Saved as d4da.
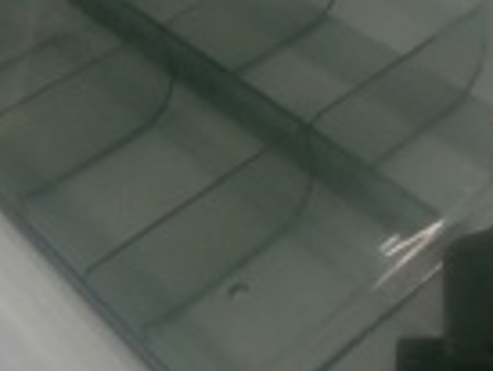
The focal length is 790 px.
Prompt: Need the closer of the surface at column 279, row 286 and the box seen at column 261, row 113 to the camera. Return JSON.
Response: {"result": "surface at column 279, row 286"}

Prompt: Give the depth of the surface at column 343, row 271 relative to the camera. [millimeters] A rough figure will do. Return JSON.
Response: {"result_mm": 187}

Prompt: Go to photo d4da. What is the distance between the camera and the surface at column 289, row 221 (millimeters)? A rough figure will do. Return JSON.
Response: {"result_mm": 203}

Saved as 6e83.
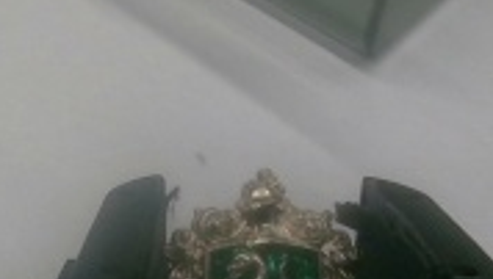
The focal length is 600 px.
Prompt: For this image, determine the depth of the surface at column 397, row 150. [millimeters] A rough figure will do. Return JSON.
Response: {"result_mm": 154}

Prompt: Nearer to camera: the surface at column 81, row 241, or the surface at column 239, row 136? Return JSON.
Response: {"result": "surface at column 81, row 241"}

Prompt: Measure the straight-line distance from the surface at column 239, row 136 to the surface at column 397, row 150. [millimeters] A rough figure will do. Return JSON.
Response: {"result_mm": 40}

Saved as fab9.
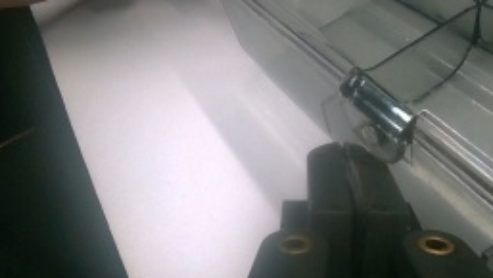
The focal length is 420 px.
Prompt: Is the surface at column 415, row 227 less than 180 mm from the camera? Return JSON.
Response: {"result": true}

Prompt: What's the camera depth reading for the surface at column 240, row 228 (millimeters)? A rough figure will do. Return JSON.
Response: {"result_mm": 129}

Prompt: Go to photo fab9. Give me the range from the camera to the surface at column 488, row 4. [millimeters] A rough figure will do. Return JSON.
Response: {"result_mm": 128}

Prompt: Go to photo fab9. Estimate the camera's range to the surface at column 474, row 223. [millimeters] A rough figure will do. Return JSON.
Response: {"result_mm": 103}

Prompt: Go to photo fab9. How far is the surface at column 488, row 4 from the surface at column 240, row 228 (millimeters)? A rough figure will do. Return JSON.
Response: {"result_mm": 107}

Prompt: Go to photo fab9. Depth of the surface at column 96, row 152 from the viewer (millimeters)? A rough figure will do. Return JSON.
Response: {"result_mm": 174}

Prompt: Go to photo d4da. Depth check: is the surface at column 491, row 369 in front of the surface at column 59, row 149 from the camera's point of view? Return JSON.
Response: {"result": true}

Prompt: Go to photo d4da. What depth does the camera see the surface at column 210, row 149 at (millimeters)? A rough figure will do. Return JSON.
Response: {"result_mm": 226}

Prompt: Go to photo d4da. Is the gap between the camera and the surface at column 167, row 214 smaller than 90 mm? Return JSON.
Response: {"result": false}

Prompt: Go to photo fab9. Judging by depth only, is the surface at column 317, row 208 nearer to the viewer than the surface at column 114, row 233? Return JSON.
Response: {"result": true}

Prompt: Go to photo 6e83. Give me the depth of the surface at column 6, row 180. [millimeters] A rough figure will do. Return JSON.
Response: {"result_mm": 143}

